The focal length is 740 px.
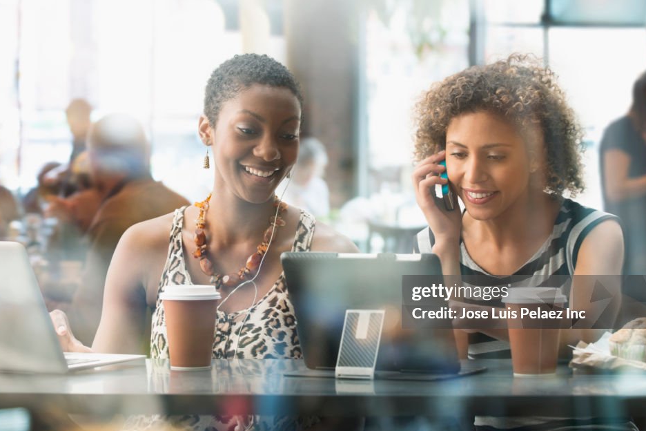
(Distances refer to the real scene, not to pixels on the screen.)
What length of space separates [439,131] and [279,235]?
0.46 m

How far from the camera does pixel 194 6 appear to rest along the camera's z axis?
13.1ft

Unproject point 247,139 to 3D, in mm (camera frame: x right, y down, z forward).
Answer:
(-159, -159, 1567)

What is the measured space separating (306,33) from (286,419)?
3.53 m

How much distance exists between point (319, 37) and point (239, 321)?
3.52 m

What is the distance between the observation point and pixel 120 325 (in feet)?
5.03

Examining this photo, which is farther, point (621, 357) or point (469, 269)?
point (469, 269)

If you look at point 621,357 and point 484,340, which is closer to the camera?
point 621,357

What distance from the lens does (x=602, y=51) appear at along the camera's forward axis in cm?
462

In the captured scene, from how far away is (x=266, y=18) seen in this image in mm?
3979

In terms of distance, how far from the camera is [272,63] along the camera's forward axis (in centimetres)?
159

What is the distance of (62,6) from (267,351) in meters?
3.41

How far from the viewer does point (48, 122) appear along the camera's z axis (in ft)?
13.2

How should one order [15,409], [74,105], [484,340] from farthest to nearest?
[74,105]
[484,340]
[15,409]

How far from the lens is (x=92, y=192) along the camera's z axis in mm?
2588

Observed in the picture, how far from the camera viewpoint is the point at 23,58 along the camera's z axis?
422cm

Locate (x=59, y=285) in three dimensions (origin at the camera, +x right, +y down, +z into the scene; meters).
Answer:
(-0.94, 0.25, 2.65)

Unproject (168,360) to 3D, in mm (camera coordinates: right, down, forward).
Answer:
(-261, 245, 1251)

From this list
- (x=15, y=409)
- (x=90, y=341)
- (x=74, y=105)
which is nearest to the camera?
(x=15, y=409)

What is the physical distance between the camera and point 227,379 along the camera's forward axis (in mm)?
998

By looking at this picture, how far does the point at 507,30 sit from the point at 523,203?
3.38 m

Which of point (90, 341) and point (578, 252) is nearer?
point (578, 252)

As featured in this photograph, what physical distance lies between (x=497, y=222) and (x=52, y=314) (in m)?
0.92
